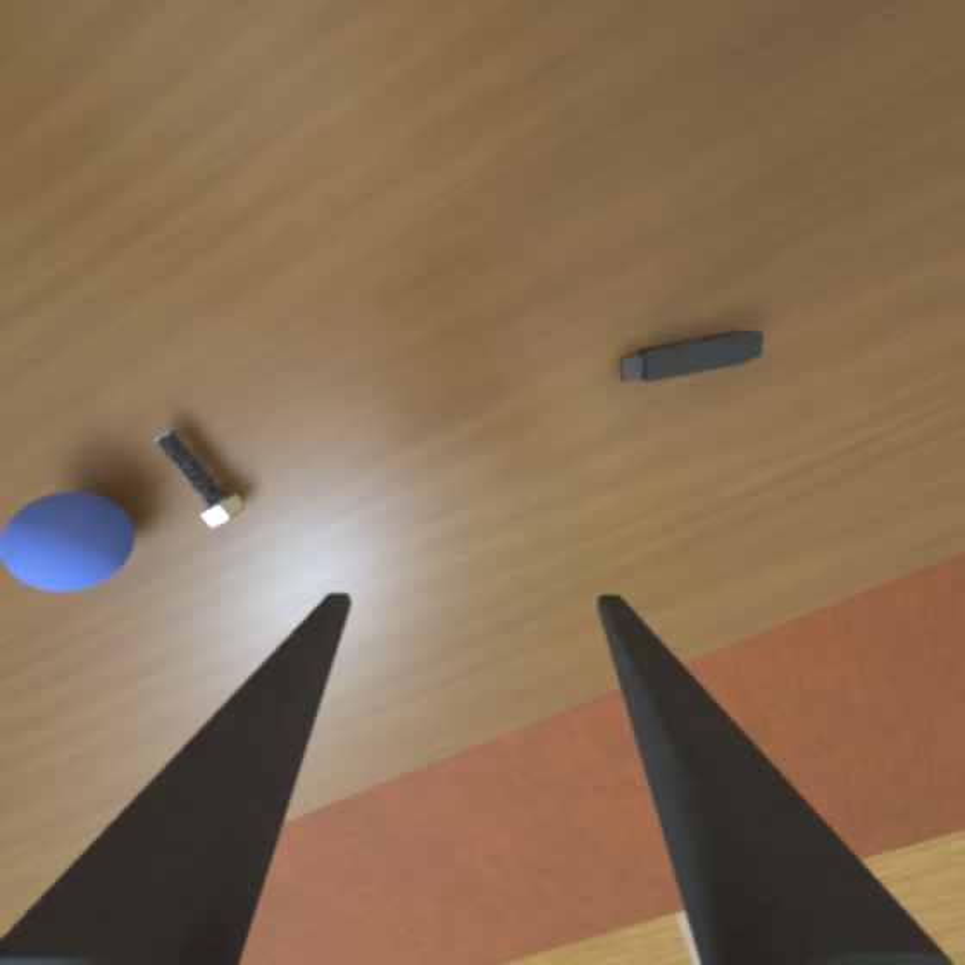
| the ball left or right of hand | left |
| hand-frame displacement to the bolt | left 9.3 cm, up 1.7 cm and forward 4.2 cm |
| fingertip approach offset of the plug | 5.0 cm |
